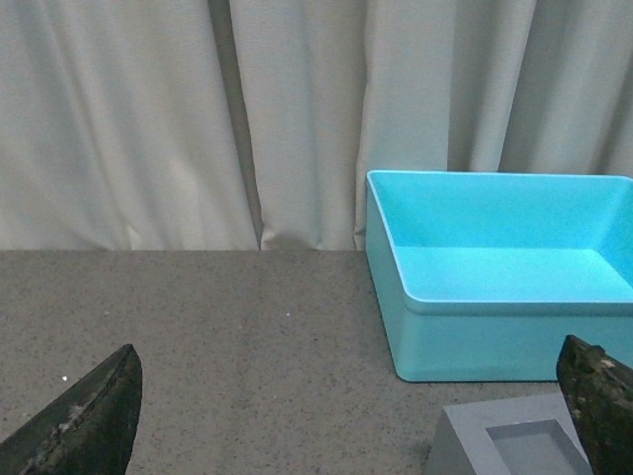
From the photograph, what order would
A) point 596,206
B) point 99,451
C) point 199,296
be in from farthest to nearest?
point 596,206
point 199,296
point 99,451

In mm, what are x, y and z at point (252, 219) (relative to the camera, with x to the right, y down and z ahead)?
(-77, -21, 605)

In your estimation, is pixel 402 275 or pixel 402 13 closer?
pixel 402 275

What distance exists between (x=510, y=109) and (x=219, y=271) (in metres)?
0.376

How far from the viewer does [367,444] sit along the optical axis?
39.0 centimetres

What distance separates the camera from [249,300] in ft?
1.777

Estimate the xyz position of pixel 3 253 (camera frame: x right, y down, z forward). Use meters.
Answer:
(-0.388, 0.019, 0.598)

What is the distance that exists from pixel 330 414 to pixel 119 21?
0.421 metres

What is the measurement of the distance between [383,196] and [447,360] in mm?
236

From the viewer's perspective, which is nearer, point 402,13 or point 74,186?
point 402,13

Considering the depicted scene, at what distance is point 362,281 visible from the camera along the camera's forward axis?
0.582 m

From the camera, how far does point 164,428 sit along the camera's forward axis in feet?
1.286

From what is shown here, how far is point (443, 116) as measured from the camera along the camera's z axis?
56.1 centimetres

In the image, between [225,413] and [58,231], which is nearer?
[225,413]

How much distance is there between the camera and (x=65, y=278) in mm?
559

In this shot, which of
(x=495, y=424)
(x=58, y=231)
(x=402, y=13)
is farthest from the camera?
(x=58, y=231)

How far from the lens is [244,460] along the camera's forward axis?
372 mm

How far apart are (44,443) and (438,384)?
1.386ft

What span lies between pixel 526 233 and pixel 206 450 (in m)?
0.476

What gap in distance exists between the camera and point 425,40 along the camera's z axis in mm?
508

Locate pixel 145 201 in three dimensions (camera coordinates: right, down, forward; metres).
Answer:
(-0.204, -0.042, 0.589)

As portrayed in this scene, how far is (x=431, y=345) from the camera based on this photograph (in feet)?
1.366

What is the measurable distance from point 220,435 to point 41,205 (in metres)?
0.359
